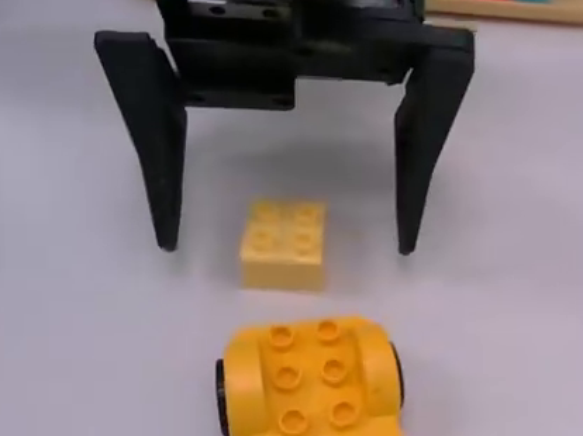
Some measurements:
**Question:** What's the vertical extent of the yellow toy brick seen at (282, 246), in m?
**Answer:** ~0.021 m

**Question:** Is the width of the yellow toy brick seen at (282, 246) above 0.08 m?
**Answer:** no

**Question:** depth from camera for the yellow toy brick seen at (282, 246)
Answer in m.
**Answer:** ~0.223 m

